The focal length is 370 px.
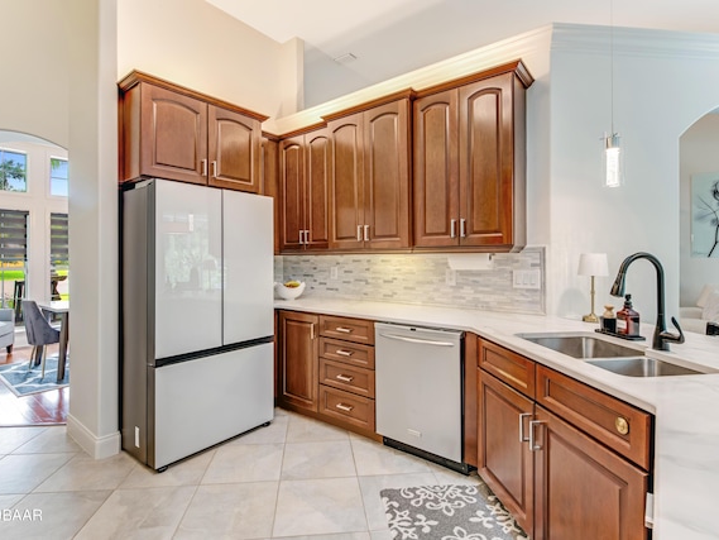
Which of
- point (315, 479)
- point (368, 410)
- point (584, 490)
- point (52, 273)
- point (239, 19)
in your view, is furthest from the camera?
point (52, 273)

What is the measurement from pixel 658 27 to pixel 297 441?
4357mm

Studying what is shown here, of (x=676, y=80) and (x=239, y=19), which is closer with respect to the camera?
(x=676, y=80)

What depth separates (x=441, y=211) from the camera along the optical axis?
2.59 m

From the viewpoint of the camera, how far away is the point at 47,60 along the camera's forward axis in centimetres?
267

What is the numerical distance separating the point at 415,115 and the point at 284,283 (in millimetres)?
2085

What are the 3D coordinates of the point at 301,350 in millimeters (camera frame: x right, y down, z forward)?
(-473, 652, 3005)

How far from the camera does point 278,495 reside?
204 centimetres

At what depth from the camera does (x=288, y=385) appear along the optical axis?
3117 millimetres

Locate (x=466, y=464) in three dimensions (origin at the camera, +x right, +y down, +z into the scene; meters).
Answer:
(0.62, 1.14, 2.22)

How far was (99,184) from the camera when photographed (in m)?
2.34

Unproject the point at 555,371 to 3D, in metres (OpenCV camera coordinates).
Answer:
(0.75, 0.39, 1.47)

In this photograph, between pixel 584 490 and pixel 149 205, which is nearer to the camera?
pixel 584 490

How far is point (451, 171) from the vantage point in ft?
8.35

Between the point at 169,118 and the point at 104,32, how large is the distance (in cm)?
72

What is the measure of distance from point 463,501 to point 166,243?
2.22 m

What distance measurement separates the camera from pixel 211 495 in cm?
202

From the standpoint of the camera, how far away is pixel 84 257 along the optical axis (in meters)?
2.49

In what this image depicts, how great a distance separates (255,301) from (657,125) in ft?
9.78

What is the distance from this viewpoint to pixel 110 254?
7.90ft

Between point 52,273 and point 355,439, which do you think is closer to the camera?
point 355,439

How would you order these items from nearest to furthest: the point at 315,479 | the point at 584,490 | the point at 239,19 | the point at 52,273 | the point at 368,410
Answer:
the point at 584,490
the point at 315,479
the point at 368,410
the point at 239,19
the point at 52,273

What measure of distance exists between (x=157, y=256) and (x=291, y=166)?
1674mm
